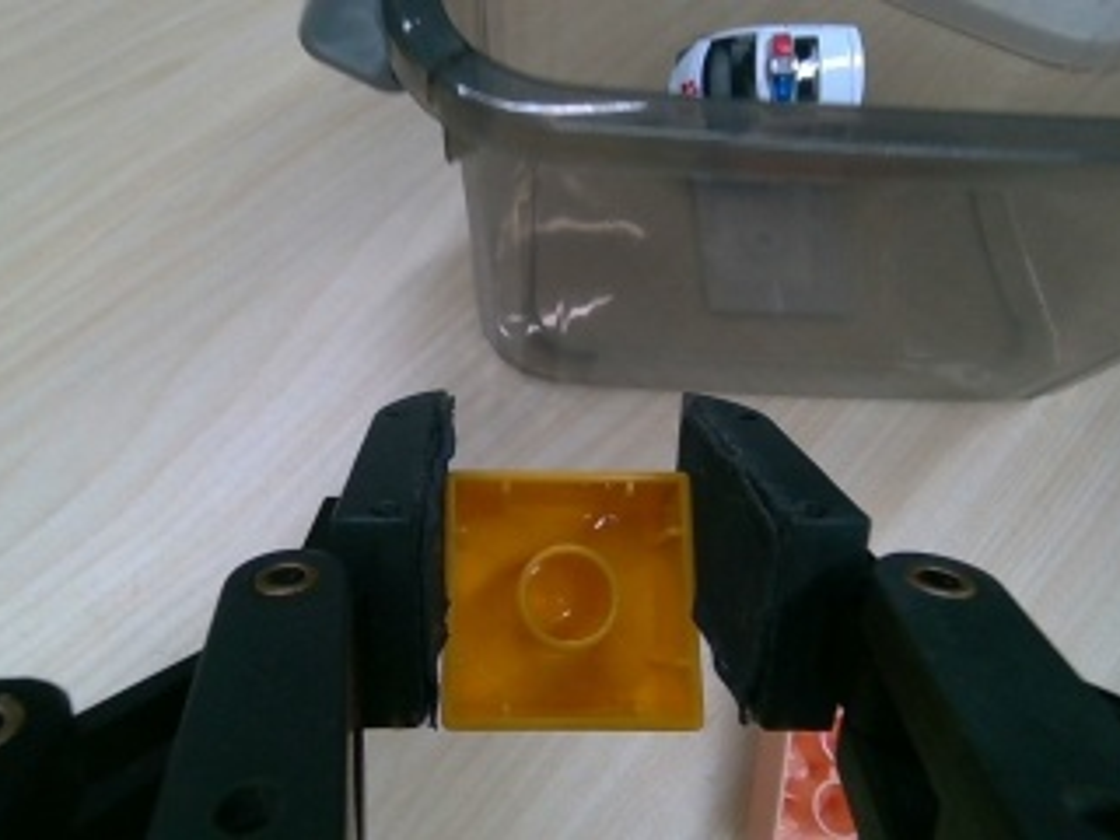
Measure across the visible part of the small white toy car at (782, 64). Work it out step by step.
Actual size ≈ 6.0 cm
Endpoints: (677, 64), (862, 64)
Size in the image = 862 - 677 = 185 px
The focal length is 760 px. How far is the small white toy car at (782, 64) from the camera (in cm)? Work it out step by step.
Distance from the camera = focal length * actual size / size in the image = 760 * 6.0 / 185 = 24.6 cm
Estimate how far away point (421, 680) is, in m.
0.08
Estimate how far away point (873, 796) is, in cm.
6.6
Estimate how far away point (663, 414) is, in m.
0.25
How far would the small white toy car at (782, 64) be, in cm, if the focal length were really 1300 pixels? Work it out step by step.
Distance from the camera = focal length * actual size / size in the image = 1300 * 6.0 / 185 = 42.2 cm
